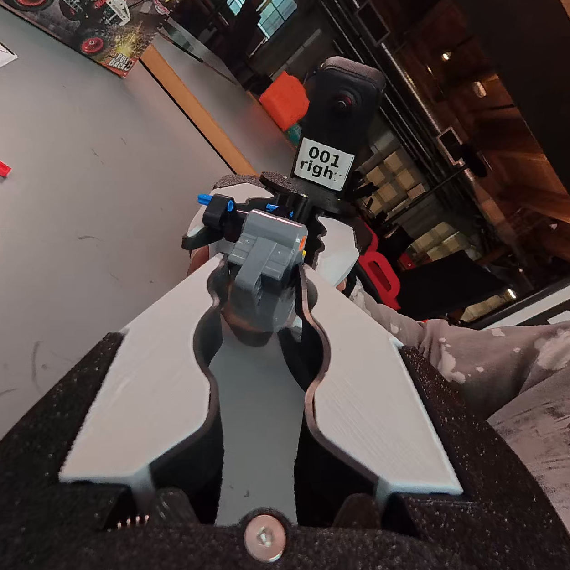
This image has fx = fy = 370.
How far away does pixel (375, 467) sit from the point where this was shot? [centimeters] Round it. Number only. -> 7
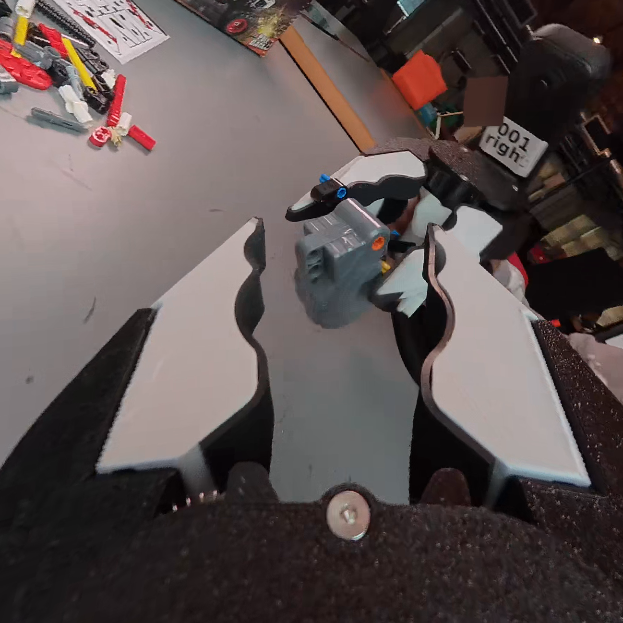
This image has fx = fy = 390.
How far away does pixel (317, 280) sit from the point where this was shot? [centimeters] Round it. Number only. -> 15
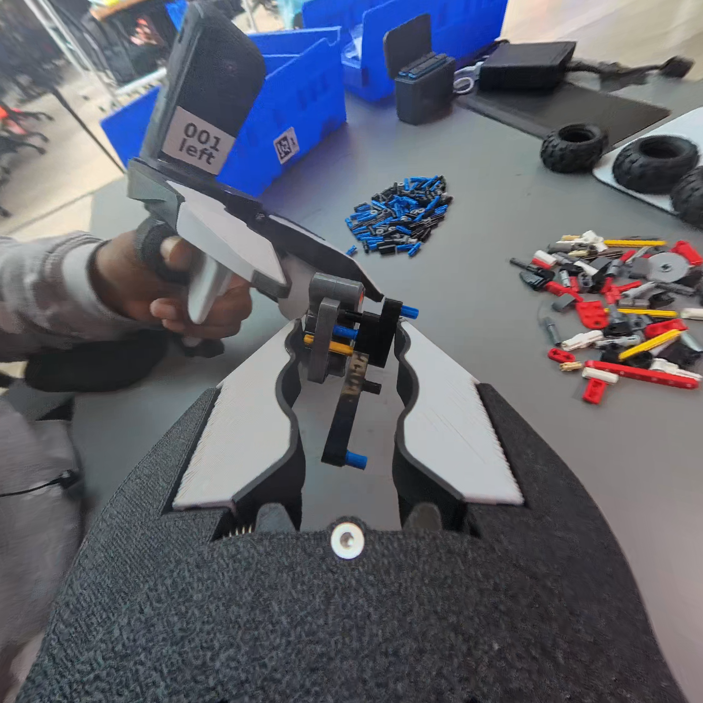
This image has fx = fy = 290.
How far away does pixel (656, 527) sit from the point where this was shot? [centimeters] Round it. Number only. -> 15
